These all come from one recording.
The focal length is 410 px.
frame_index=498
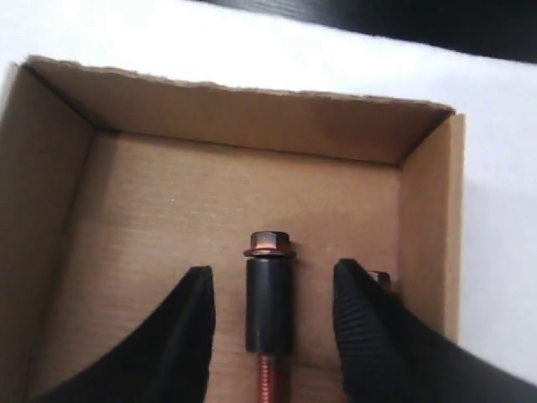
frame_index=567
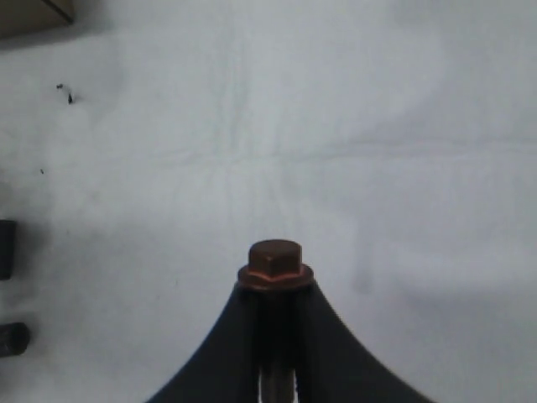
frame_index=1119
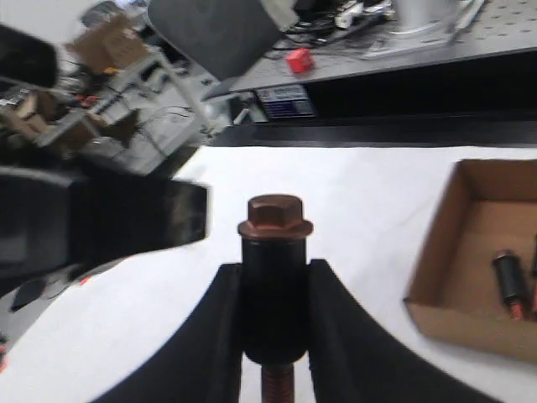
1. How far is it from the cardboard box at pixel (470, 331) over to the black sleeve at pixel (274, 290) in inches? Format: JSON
{"result_in": 9.7}
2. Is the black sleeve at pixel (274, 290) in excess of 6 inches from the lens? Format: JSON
{"result": false}
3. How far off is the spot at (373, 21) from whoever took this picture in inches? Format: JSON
{"result_in": 25.8}
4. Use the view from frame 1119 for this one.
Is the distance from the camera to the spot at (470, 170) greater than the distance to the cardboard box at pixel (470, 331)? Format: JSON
{"result": true}
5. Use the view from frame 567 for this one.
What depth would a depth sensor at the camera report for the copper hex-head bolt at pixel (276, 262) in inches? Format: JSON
{"result_in": 3.9}
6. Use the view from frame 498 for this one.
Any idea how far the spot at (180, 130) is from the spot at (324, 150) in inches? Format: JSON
{"result_in": 2.3}
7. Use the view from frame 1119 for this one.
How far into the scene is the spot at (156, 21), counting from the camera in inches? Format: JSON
{"result_in": 54.3}
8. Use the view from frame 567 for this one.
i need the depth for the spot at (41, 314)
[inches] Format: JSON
{"result_in": 9.4}
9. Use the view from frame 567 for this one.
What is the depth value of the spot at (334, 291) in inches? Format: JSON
{"result_in": 8.6}
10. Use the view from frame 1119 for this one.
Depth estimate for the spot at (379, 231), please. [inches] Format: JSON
{"result_in": 17.4}
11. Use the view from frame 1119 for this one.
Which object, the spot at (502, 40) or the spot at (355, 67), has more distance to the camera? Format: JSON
{"result": "spot at (355, 67)"}
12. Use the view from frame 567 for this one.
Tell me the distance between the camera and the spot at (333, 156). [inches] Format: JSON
{"result_in": 8.8}
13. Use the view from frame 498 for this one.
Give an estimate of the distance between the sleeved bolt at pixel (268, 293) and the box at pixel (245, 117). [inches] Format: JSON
{"result_in": 2.5}
